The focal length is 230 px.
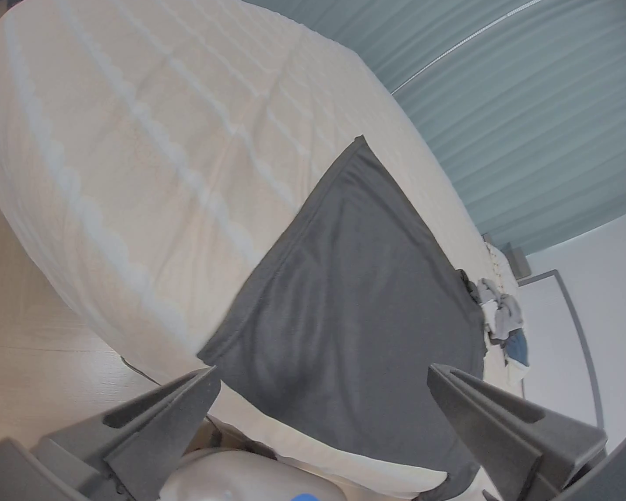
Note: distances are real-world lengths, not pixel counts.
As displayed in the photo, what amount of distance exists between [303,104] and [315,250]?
0.257 meters

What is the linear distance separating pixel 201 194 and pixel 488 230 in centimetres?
208.0

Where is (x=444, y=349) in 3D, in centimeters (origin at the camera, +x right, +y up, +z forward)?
(21.7, -16.2, 32.0)

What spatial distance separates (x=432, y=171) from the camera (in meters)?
0.838

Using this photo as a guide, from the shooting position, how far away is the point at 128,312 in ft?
0.385

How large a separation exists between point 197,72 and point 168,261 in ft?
0.729

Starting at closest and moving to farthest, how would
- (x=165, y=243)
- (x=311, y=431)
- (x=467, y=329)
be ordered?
(x=165, y=243), (x=311, y=431), (x=467, y=329)

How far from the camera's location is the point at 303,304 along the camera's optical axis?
176mm

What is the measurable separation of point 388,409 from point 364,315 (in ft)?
0.336

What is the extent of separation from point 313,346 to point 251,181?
151 millimetres

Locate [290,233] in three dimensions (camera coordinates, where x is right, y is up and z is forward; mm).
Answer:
(-20, 15, 200)

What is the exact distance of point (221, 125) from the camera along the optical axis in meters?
0.196

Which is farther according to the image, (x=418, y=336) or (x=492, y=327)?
(x=492, y=327)

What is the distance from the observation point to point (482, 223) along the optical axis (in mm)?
1560

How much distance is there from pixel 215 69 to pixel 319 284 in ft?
0.917

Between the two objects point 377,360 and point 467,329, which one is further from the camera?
point 467,329

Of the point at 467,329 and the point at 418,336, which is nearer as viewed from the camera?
the point at 418,336

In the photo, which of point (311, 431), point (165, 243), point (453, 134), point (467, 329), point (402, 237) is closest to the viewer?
point (165, 243)

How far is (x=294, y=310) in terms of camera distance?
0.555 feet

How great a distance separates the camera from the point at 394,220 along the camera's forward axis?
0.346m

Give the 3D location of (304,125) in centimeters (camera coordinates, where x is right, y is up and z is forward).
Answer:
(-1.2, 17.7, 29.9)

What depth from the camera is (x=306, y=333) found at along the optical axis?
0.168 meters

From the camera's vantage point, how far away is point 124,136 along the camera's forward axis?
12.9 cm
